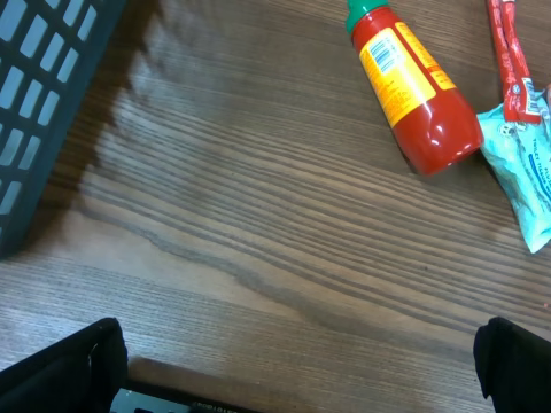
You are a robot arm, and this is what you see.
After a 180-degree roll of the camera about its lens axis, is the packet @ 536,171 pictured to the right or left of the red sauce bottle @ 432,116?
left

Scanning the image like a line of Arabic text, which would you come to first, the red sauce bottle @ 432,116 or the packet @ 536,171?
the packet

